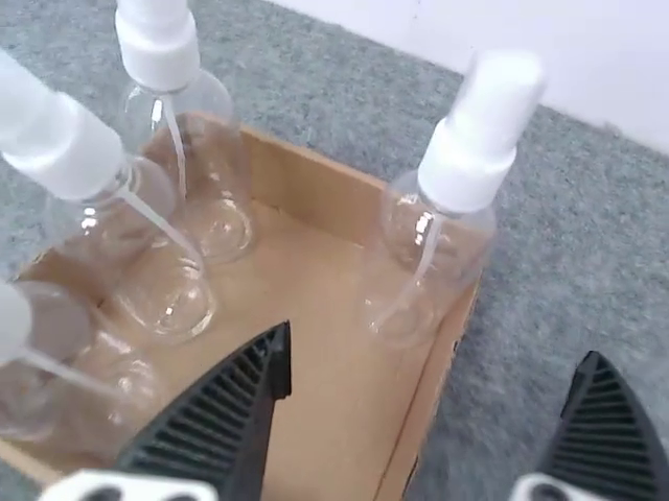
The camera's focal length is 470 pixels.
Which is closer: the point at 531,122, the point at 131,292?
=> The point at 131,292
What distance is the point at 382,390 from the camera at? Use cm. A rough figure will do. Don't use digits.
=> Twenty-two centimetres
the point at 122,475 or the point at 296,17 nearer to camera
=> The point at 122,475
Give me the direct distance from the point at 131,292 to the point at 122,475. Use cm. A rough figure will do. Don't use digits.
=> Seventeen centimetres
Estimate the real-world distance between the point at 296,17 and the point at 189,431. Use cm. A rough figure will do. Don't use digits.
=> Thirty-two centimetres
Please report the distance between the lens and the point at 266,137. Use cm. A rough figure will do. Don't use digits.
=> Twenty-one centimetres
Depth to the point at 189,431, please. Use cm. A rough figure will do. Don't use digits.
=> Nine centimetres
